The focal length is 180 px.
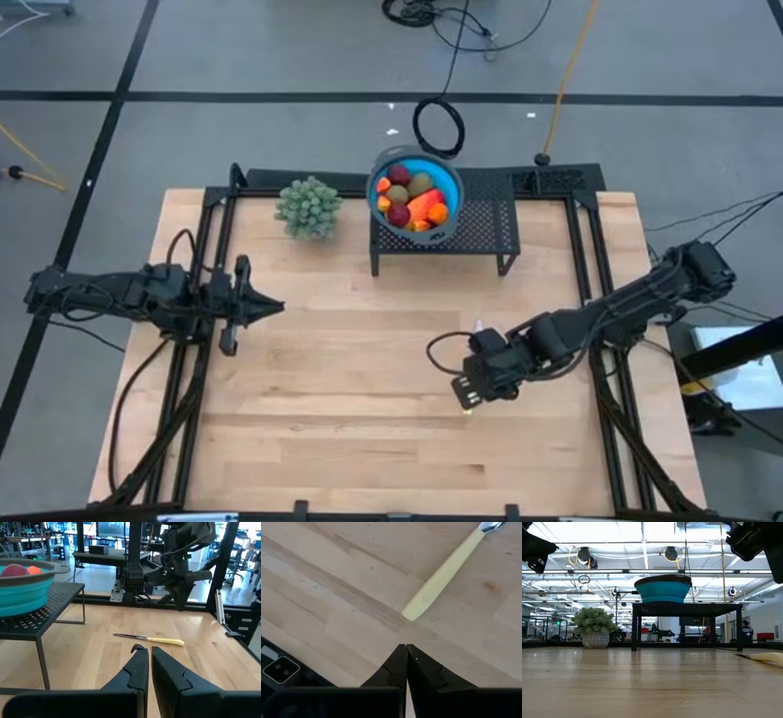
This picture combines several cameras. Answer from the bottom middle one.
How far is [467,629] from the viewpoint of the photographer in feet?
0.640

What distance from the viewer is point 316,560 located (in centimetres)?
22.6

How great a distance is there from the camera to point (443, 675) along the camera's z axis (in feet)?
0.219

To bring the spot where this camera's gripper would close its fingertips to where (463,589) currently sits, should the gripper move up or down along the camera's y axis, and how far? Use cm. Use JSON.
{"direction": "up", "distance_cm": 5.0}

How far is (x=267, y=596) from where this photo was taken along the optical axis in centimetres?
28.2

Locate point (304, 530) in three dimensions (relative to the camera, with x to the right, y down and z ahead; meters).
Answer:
(-0.108, -0.111, 0.214)

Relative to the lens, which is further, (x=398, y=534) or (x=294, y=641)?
(x=294, y=641)

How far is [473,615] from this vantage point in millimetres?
187

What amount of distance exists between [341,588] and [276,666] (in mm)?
184

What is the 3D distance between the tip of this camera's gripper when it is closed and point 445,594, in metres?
0.105

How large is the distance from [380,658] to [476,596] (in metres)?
0.149

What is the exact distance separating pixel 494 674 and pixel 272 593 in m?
0.335

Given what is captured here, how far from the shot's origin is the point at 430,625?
208 mm

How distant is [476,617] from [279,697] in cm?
19.1

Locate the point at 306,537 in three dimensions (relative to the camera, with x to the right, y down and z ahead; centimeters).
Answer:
(-10.7, -10.3, 21.7)

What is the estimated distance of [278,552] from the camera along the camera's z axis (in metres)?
0.241

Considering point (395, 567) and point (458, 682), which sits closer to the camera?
point (458, 682)

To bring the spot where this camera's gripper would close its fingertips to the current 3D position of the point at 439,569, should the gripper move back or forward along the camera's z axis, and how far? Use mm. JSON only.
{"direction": "forward", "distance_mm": 67}

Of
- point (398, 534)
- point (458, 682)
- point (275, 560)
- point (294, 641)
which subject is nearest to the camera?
point (458, 682)

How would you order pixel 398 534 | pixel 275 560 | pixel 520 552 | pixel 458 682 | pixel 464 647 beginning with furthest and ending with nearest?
1. pixel 275 560
2. pixel 464 647
3. pixel 398 534
4. pixel 520 552
5. pixel 458 682

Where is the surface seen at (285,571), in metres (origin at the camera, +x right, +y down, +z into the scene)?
(-0.154, -0.070, 0.250)

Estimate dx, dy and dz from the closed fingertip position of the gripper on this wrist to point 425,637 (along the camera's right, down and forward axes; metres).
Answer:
(0.033, 0.003, 0.107)

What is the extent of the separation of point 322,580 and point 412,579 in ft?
0.402

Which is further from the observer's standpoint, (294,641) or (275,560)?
(294,641)

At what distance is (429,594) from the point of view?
18.9cm

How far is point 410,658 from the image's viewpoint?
86 mm

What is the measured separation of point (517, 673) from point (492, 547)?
137 millimetres
